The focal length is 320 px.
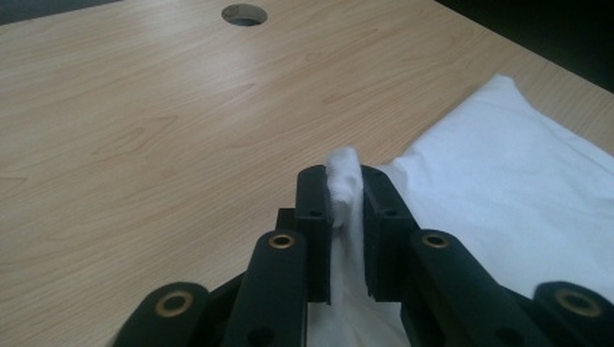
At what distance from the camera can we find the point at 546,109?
0.306 meters

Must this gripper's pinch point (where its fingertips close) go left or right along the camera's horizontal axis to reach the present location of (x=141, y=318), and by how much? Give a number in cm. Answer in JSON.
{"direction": "left", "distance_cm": 3.8}

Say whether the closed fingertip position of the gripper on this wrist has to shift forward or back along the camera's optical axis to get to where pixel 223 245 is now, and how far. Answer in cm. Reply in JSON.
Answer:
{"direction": "forward", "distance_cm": 7.0}

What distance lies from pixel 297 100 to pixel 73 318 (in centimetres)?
20.6

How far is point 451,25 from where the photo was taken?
38.7 cm

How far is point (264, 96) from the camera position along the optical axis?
0.266 metres

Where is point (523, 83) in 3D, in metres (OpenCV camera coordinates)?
(0.227, -0.095, 0.328)

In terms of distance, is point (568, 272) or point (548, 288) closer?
point (548, 288)

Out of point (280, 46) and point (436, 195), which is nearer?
point (436, 195)

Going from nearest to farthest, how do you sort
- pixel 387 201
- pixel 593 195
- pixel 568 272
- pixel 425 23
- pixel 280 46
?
1. pixel 387 201
2. pixel 568 272
3. pixel 593 195
4. pixel 280 46
5. pixel 425 23

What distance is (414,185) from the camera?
0.723ft

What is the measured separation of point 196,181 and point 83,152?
0.080 metres

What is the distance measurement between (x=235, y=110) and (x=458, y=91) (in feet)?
0.699

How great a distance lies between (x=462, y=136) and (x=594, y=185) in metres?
0.101

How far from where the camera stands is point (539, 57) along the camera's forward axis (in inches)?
14.37

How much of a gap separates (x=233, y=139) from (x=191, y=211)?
6.5 cm

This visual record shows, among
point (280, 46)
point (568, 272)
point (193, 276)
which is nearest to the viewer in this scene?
point (193, 276)

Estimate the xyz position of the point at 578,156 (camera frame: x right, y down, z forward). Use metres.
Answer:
(0.216, -0.013, 0.248)

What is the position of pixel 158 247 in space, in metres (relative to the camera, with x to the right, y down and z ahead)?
(-0.085, 0.042, 0.177)

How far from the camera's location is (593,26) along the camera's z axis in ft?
1.211

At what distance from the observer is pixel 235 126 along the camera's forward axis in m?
0.241

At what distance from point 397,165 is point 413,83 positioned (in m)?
0.119

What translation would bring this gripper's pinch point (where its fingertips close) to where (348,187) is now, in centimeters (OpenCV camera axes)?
(0.3, -0.3, -1.8)

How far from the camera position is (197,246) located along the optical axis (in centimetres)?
18.1

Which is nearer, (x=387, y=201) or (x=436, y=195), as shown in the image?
(x=387, y=201)

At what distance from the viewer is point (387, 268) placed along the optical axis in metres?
0.079

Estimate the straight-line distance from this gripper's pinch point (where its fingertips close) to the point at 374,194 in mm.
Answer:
27
